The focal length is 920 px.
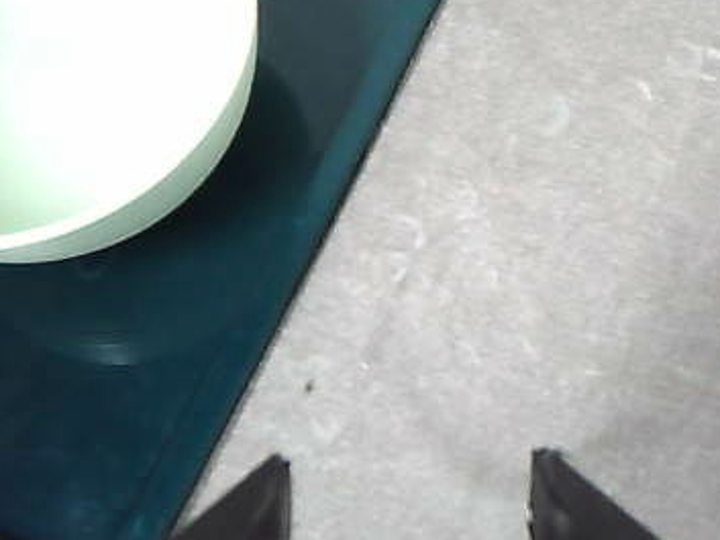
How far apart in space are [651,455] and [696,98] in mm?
116

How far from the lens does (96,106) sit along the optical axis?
30.5 centimetres

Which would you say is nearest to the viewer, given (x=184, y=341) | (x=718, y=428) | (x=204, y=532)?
(x=204, y=532)

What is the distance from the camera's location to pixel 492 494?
261 millimetres

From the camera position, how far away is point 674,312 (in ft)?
0.891

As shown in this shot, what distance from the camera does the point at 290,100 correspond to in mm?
305

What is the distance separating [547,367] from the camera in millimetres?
270

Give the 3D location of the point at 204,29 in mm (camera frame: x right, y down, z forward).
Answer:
(-47, -73, 283)

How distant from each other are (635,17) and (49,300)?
210 mm

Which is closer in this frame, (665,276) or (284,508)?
(284,508)

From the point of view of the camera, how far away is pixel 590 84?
0.299 meters

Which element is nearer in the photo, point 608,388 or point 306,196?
point 608,388

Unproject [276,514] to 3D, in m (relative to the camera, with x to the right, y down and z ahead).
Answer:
(-0.010, 0.029, 0.110)

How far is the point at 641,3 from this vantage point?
30.6 cm

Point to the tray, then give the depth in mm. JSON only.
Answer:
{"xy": [45, 451], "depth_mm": 273}

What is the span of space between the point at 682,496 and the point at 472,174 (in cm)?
11.5

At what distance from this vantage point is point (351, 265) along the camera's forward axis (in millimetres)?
287

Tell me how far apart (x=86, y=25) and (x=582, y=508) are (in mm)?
257
